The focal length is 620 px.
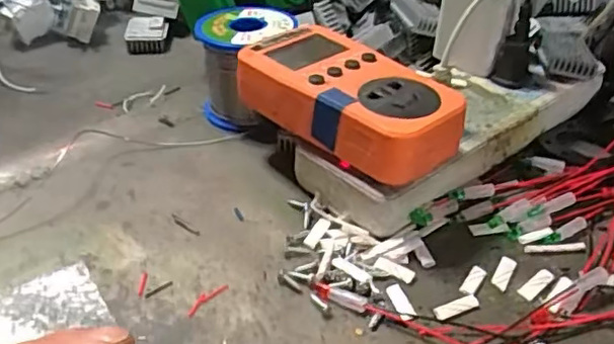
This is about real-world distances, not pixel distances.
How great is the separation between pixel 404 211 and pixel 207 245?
10.5 centimetres

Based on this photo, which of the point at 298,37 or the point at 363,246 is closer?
the point at 363,246

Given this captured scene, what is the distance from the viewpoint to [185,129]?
41.9 cm

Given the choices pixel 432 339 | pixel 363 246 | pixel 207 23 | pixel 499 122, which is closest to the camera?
pixel 432 339

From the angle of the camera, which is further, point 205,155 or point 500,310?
point 205,155

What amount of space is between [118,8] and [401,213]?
1.294 feet

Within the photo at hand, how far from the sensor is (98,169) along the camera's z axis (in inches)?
15.01

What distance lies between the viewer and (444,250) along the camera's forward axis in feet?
1.064

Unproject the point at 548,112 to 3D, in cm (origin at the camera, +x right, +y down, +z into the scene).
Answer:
(15.2, -3.7, 39.1)

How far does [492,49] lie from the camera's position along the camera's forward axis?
407mm

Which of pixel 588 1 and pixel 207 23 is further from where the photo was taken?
pixel 588 1

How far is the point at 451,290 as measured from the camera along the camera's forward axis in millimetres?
300

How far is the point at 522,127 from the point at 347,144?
0.406 feet

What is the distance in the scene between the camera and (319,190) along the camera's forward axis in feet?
1.139

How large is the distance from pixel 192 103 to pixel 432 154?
7.83 inches

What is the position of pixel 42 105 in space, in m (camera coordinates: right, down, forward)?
(-0.190, -0.048, 0.447)

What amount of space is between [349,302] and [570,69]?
0.742ft

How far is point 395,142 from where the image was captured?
296mm

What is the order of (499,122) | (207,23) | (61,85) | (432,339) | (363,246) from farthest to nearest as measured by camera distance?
(61,85) > (207,23) > (499,122) > (363,246) > (432,339)

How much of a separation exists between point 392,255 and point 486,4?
6.97 inches

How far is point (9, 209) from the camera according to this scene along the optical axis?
13.73 inches

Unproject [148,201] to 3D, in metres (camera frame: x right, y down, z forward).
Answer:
(-0.091, 0.017, 0.357)

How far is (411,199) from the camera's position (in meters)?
0.323
